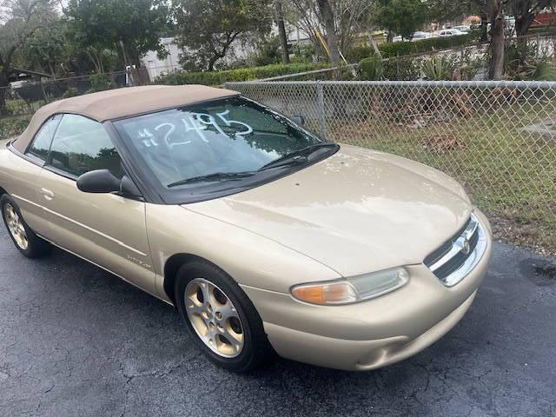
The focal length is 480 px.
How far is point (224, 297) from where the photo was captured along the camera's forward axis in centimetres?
265

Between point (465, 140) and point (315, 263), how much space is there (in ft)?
15.0

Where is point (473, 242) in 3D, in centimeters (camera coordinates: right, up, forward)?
(114, -20, 280)

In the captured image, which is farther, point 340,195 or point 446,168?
point 446,168

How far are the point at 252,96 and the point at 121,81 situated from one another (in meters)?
12.2

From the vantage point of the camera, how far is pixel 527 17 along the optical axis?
16.8 metres

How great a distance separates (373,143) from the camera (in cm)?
626

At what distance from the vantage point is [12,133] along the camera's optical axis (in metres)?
12.8

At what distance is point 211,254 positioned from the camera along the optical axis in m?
2.50

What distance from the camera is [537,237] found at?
3994 mm

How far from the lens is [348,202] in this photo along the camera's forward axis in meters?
2.74

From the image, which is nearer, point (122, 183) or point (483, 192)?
point (122, 183)

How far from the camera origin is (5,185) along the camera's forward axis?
4.29m

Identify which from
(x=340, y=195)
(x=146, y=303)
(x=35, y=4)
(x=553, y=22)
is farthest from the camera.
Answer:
(x=553, y=22)

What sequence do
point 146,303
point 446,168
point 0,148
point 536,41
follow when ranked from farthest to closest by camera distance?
point 536,41
point 446,168
point 0,148
point 146,303

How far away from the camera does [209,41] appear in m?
19.0

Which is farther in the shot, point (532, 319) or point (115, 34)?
point (115, 34)

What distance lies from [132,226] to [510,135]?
5.35m

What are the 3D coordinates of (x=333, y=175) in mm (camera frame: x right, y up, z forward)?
(358, 212, 3127)

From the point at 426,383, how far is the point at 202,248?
139cm

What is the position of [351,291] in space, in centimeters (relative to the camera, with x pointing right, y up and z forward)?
(34, -38, 223)

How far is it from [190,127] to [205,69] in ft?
58.6

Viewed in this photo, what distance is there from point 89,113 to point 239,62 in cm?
1919
